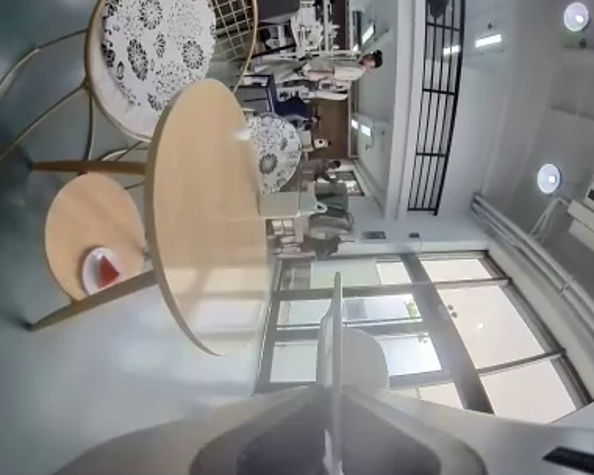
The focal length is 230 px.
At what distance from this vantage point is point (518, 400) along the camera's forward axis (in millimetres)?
1627

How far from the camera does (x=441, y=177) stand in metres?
4.521

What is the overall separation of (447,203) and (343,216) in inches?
106.87

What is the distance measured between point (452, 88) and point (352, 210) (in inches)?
127.54

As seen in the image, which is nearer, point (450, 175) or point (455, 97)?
point (455, 97)

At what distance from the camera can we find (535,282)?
2744 millimetres

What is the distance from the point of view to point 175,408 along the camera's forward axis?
43.19 inches

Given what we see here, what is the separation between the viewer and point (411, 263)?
152.68 inches

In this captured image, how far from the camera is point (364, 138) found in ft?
19.103

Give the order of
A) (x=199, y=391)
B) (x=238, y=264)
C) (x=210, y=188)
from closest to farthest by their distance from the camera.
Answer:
(x=210, y=188)
(x=238, y=264)
(x=199, y=391)

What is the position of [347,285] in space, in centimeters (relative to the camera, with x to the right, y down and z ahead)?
(80.8, 76.1, 365.4)

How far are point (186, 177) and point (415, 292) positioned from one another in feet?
12.173

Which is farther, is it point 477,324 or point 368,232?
point 368,232

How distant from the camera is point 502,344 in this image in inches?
90.72

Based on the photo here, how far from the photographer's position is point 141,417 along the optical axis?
0.832 m

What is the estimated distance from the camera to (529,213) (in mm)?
3542

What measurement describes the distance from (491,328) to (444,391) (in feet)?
4.431

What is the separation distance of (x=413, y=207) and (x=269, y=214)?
16.545 ft

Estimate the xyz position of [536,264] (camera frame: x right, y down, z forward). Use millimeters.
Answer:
(4070, 328, 2805)

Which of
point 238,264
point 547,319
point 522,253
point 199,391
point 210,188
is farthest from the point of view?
point 522,253

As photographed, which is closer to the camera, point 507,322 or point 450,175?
point 507,322

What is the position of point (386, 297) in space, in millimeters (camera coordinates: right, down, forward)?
(1363, 907, 3327)

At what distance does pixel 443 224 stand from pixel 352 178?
282.0 cm
